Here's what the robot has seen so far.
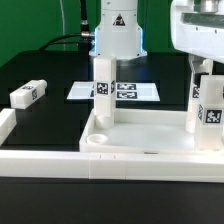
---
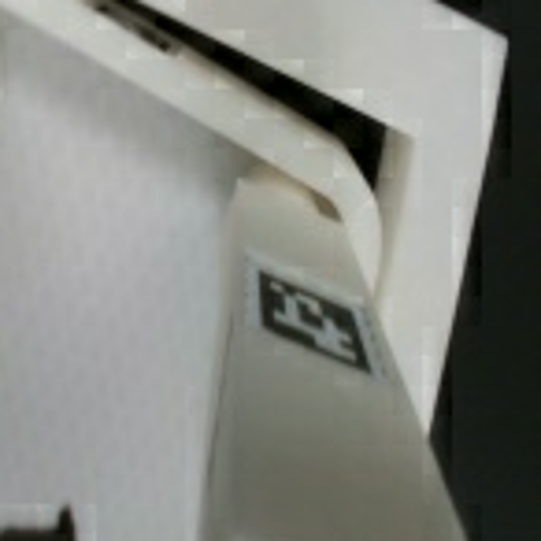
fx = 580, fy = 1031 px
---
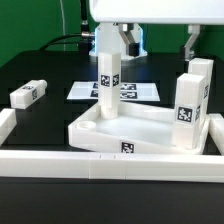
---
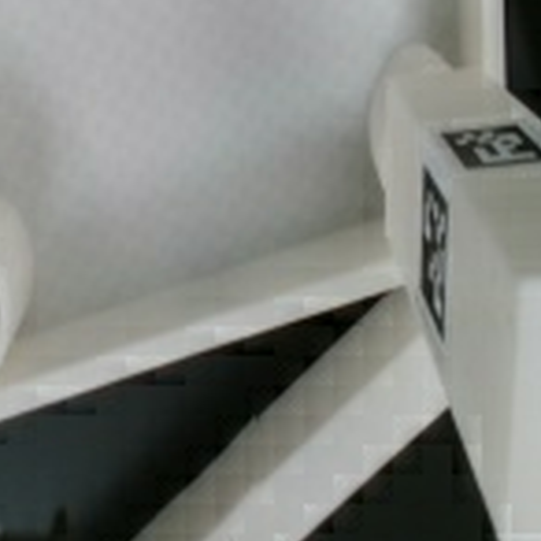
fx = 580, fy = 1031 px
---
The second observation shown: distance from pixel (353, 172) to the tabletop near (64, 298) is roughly 9.4 cm
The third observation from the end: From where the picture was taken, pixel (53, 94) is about 17.6 cm away.
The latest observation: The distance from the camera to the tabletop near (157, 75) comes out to 21.4 cm.
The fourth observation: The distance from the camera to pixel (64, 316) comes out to 23.0 cm.
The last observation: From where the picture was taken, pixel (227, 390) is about 24.5 cm away.
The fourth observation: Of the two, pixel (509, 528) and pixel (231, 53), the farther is pixel (231, 53).
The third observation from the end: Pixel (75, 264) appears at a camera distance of 18.4 cm.
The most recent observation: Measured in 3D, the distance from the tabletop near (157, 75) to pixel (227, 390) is 7.9 cm.
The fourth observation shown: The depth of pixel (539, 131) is 14.5 cm.
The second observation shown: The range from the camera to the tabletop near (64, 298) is 18.6 cm.
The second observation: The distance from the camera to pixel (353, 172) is 15.9 cm.
